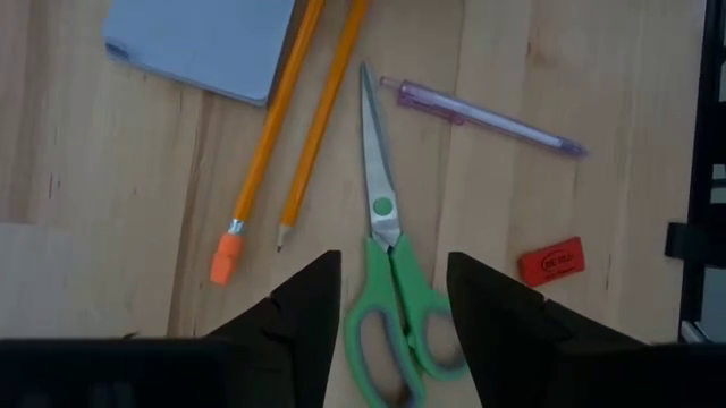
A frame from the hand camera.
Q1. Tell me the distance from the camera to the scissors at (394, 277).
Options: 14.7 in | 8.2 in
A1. 8.2 in

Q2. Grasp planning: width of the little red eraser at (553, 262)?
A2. 0.8 in

